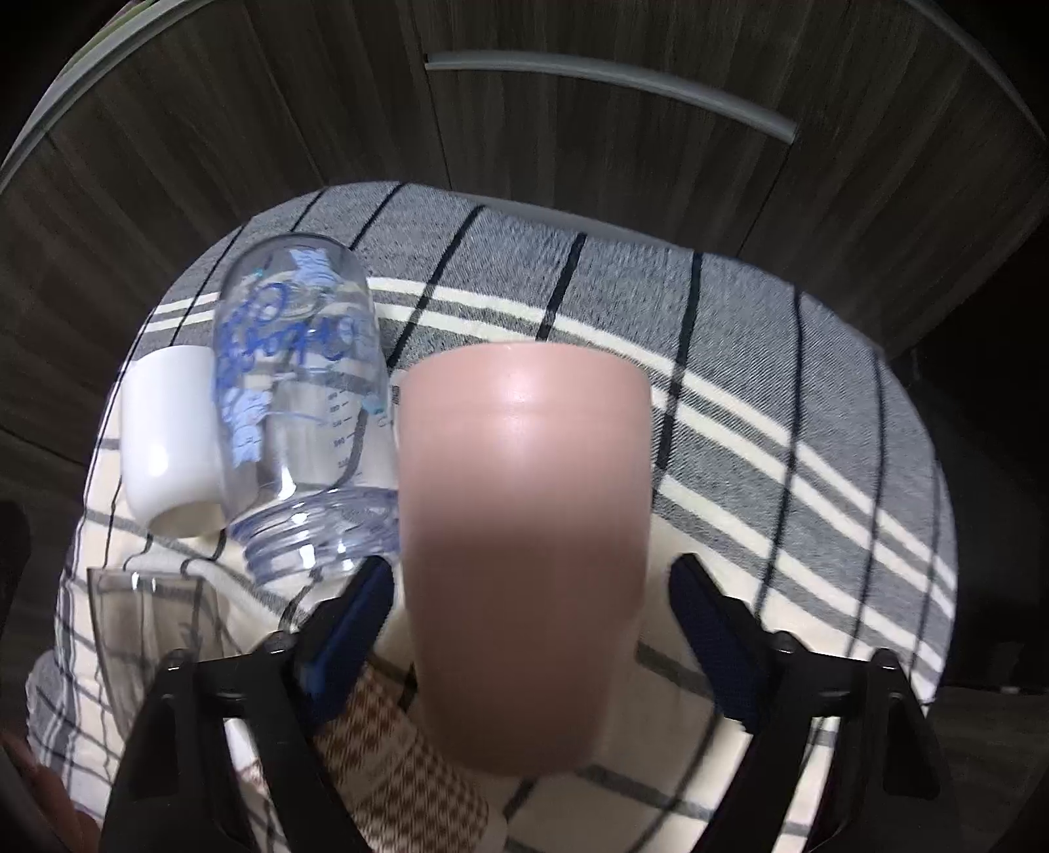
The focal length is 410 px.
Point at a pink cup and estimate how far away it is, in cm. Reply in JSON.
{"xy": [526, 445], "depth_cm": 8.8}
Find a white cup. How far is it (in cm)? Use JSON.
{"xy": [183, 475], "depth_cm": 10.7}
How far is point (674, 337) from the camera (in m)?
0.171
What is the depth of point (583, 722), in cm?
8.5
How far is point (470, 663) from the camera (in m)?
0.086
